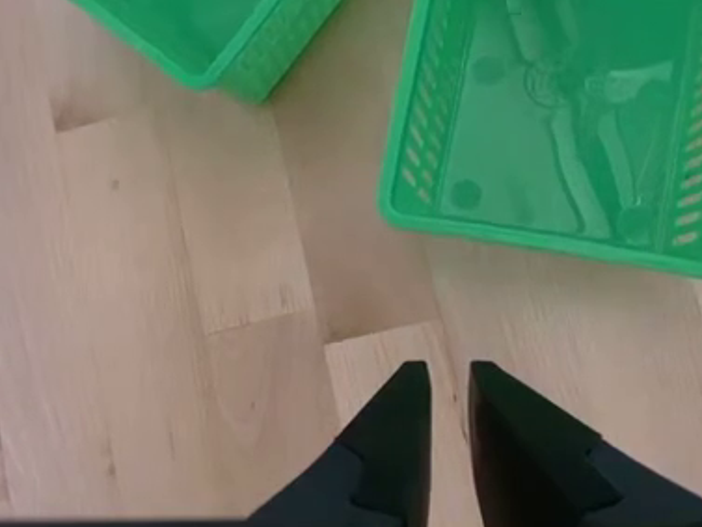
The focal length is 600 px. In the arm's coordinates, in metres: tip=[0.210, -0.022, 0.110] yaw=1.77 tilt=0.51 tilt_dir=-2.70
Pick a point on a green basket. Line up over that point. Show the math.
Green basket: pixel (598, 84)
Spot straight below the gripper: (471, 380)
Error right in the image ≈ 0.052 m
Error up in the image ≈ 0.114 m
Image right, in the arm's axes = (cos(yaw), sin(yaw)) = (cos(1.77), sin(1.77)) = (-0.198, 0.980)
Image up, in the arm's axes = (-sin(yaw), cos(yaw)) = (-0.980, -0.198)
Move = error right * image right + error up * image up = 0.052 * (-0.198, 0.980) + 0.114 * (-0.980, -0.198) = (-0.122, 0.028) m
Target = tip + move = (0.210, -0.022) + (-0.122, 0.028) = (0.088, 0.006) m
Distance to move = sqrt((-0.122)^2 + 0.028^2) = 0.125 m
Already lined up (within 0.02 m)? 0.125 >= 0.02, so no
